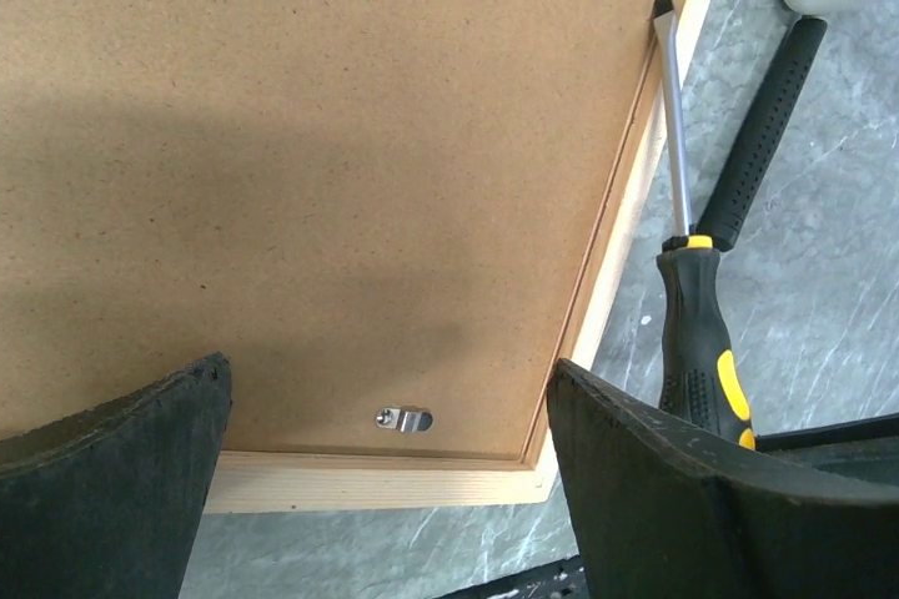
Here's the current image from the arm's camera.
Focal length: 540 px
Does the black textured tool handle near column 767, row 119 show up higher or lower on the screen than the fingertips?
higher
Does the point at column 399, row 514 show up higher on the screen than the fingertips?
no
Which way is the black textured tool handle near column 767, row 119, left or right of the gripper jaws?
right
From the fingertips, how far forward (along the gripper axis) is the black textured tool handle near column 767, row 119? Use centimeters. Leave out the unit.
16.5
